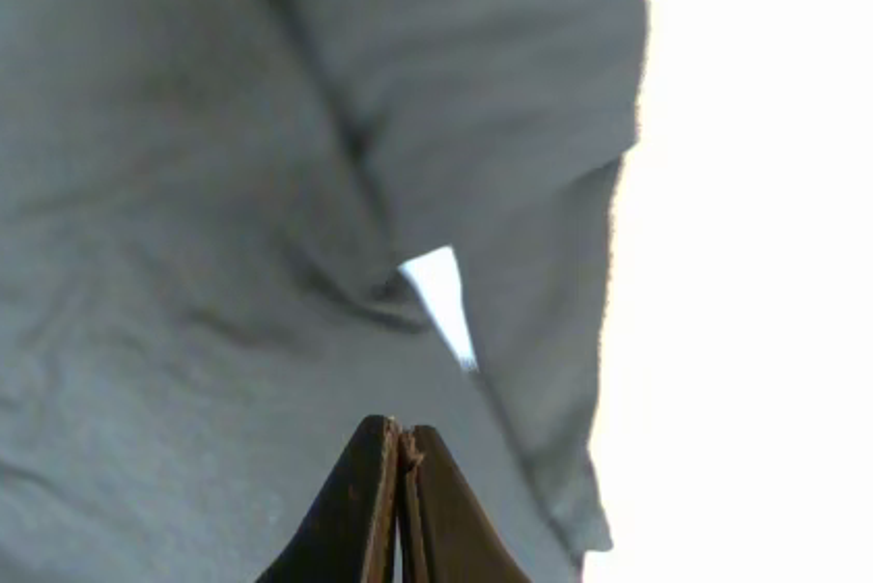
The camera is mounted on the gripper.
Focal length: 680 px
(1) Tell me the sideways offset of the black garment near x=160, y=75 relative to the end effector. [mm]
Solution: 92 mm left, more or less.
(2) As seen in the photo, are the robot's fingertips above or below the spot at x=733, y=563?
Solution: The robot's fingertips appear above the spot at x=733, y=563 in the photo.
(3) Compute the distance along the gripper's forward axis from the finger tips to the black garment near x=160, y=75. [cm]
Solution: It's 18.0 cm.
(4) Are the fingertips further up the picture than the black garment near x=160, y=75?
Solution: No.
